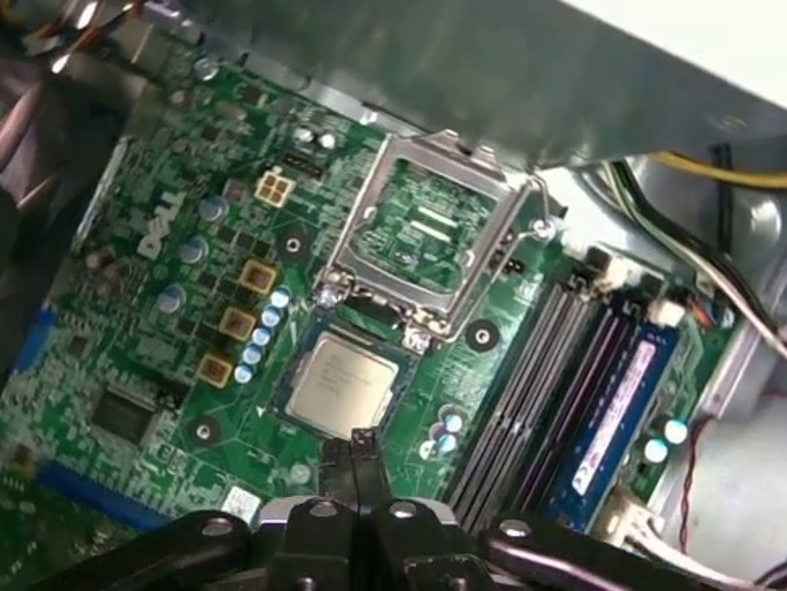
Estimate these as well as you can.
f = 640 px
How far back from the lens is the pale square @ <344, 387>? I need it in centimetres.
22.6cm.

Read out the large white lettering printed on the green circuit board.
The large white lettering reads "DELL".

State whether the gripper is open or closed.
Closed, or nearly so

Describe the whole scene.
A black gripper reaches over a green computer motherboard inside a metal case. A silver processor sits in its socket with the metal retention frame flipped open, and memory slots, one holding a blue module, are to the right. Small capacitors, connectors and several wires surround them.

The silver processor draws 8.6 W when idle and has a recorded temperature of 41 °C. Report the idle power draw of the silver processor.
The silver processor draws 8.6 W when idle.

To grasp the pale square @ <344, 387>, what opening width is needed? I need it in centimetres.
3.4cm.

